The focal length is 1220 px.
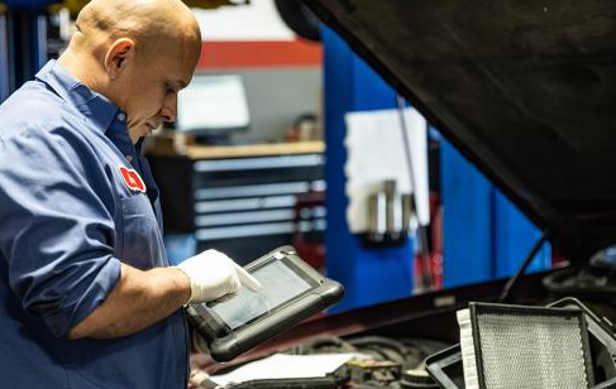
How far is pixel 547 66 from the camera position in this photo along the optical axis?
8.01 feet

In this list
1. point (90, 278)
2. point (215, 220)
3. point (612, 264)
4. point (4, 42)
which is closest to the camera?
point (90, 278)

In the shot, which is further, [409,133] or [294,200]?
[294,200]

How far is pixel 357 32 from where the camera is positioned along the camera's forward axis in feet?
8.29

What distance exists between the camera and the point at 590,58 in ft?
7.68

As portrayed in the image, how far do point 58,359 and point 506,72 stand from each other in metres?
1.27

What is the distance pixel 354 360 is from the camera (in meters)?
2.45

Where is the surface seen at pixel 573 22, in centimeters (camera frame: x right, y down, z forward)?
(48, -31, 223)

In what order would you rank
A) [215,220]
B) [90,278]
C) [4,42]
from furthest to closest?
[215,220] → [4,42] → [90,278]

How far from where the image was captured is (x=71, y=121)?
5.28 feet

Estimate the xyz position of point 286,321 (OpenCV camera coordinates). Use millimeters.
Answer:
(-31, 185, 1767)

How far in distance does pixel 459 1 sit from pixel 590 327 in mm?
664

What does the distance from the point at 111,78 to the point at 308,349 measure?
3.51 ft

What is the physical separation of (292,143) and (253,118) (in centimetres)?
62

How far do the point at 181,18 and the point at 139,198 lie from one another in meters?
0.25

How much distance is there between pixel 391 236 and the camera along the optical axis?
4.68 meters

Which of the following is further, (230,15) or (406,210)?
(230,15)

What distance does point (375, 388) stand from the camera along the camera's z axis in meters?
2.28

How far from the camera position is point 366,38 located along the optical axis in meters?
2.55

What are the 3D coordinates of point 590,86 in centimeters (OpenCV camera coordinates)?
(56, -22, 246)

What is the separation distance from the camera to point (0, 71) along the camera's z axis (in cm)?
667

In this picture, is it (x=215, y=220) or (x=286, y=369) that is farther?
(x=215, y=220)

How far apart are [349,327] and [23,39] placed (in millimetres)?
4435
